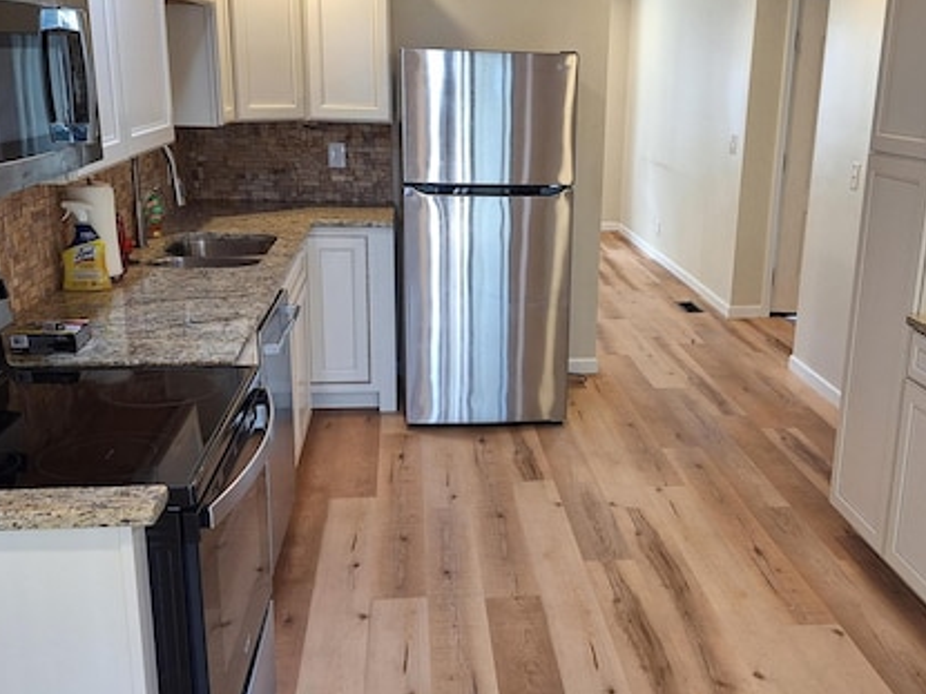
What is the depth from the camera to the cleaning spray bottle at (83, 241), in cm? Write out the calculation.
Edge pixels: (80, 201), (83, 292)
Real span across the line of sight ≈ 27.4 cm
Apparent span = √((83 - 80)² + (292 - 201)²) = 91 px
Focal length ≈ 1010 px
Distance = focal length · real span / apparent span = 1010 · 27.4 / 91 = 304.1 cm
